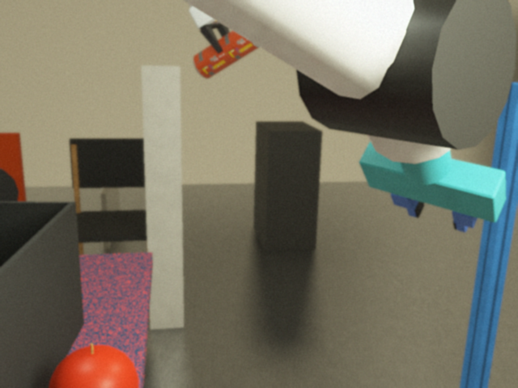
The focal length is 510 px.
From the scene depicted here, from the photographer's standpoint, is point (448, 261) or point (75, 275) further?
point (448, 261)

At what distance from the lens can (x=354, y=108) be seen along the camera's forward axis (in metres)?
0.37

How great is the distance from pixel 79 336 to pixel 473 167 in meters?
0.51

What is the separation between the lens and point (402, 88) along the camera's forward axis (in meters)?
0.33

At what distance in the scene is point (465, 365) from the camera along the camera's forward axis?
182.2 centimetres

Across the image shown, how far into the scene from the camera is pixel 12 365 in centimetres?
45.6

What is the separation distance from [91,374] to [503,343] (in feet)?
7.91

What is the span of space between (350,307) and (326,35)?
256.0 cm

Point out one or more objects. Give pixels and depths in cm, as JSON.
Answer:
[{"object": "can", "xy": [229, 54], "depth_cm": 97.7}]

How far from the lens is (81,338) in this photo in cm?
65.4

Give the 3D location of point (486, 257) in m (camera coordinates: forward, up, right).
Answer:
(1.687, -0.208, 0.747)

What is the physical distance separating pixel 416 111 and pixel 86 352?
1.211 feet

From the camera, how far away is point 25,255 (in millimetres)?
484

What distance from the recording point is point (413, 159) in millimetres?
418

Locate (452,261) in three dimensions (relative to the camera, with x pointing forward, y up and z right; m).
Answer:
(3.393, -0.446, 1.273)

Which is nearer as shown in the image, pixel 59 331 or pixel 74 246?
pixel 59 331

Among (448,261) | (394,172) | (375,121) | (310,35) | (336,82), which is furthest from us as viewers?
(448,261)

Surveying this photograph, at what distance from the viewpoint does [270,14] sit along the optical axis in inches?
11.47
